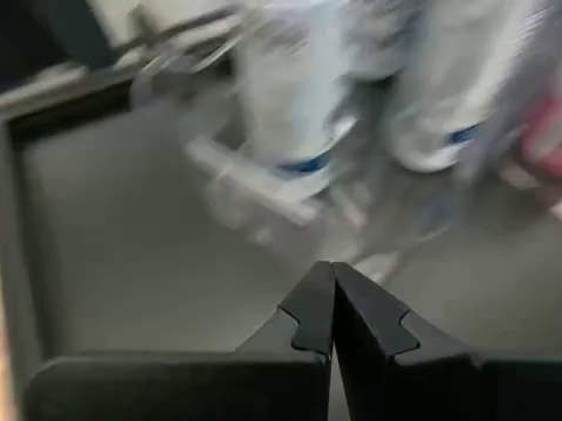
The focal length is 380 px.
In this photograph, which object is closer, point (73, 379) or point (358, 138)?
point (73, 379)

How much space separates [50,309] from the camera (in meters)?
0.254

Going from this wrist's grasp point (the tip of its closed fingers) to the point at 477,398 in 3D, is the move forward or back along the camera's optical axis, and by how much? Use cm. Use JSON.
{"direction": "back", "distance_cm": 7.4}

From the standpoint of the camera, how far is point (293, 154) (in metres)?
0.239

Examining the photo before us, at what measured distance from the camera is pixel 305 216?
10.84 inches

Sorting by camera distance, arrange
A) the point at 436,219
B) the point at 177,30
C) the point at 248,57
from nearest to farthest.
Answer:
the point at 248,57 < the point at 436,219 < the point at 177,30

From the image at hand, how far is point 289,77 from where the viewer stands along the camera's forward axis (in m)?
0.188

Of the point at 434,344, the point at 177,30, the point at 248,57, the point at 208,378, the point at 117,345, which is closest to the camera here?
the point at 208,378

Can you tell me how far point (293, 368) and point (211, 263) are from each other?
24.2cm

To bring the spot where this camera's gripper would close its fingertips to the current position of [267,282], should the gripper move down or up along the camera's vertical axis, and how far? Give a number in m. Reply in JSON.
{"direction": "down", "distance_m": 0.030}

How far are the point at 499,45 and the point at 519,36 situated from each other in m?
0.011

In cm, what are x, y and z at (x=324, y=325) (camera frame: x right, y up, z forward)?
(0.8, -2.1, 6.7)

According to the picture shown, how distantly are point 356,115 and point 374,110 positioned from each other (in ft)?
0.058

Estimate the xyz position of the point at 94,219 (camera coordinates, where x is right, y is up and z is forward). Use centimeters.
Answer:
(-13.9, -0.7, 28.7)

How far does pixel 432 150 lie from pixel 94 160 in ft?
0.870

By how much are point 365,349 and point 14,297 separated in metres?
0.262

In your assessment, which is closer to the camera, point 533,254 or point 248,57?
point 248,57

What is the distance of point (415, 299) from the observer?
0.255 metres

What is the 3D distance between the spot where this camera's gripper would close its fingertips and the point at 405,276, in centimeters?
17.3

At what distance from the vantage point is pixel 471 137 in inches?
10.36

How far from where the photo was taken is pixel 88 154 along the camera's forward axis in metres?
0.315

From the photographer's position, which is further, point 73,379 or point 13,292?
point 13,292

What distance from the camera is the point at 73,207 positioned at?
0.291m

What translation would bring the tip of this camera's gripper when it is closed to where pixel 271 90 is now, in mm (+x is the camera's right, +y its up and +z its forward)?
(-19, 82, 89)

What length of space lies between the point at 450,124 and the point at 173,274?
213 millimetres

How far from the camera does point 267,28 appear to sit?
0.550 ft

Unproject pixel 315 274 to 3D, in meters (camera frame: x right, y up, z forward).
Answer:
(0.009, -0.016, 0.093)
